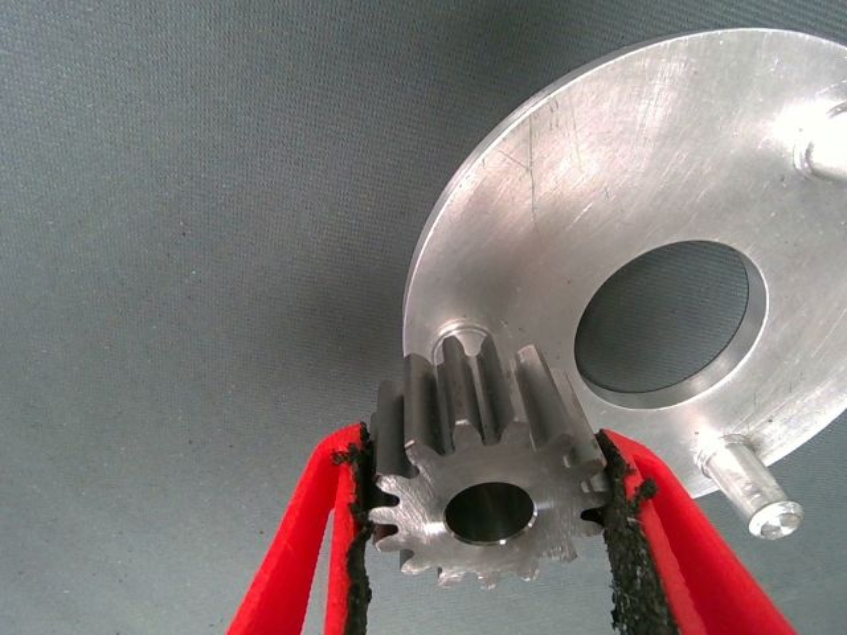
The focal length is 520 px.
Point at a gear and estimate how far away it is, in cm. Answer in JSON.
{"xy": [490, 462], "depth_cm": 8.0}
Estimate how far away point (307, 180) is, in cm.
11.2
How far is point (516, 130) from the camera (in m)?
0.11
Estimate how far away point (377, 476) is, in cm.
8.1
